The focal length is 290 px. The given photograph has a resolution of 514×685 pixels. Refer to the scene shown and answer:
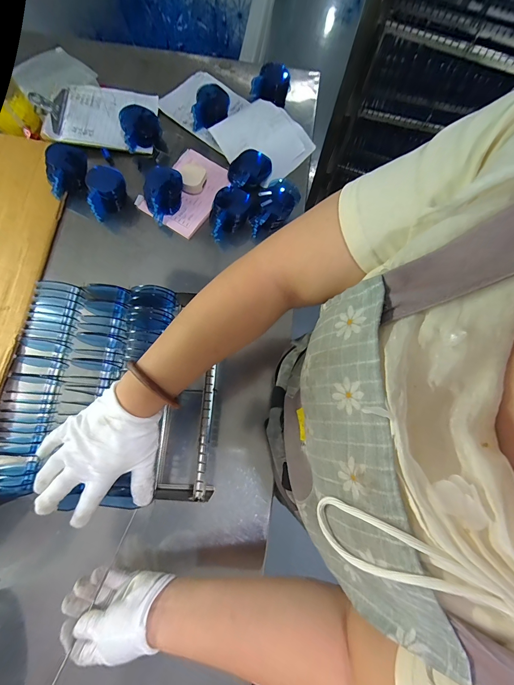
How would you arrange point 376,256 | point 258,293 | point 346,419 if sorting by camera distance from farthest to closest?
1. point 258,293
2. point 376,256
3. point 346,419

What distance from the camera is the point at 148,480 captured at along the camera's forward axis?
0.345 m

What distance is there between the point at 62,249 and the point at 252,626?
65.3 cm

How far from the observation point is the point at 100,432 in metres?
0.326

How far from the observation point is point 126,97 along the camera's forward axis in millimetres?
642

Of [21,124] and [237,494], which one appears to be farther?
[21,124]

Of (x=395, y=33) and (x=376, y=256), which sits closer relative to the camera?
(x=376, y=256)

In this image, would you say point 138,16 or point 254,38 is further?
point 138,16

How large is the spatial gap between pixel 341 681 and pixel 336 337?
0.298 meters

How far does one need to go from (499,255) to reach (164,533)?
554 millimetres

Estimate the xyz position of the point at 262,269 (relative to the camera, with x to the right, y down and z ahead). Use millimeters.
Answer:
(5, -70, 284)

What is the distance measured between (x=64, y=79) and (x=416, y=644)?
1.049 m

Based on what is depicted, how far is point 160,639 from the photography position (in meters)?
0.307

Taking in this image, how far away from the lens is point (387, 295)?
20.4cm

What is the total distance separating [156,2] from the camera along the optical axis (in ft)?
3.423

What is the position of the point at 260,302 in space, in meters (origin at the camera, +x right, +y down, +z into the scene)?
(0.003, -0.040, 0.293)

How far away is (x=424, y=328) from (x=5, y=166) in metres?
0.798

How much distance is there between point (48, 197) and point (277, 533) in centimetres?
74.9

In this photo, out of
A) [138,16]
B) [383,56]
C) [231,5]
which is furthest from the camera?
[231,5]

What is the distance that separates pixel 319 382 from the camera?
0.775 feet

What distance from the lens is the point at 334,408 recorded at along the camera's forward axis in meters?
0.223

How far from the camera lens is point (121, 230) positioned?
0.592 meters

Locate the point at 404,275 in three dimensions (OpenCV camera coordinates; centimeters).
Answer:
(10.0, -4.5, 19.9)
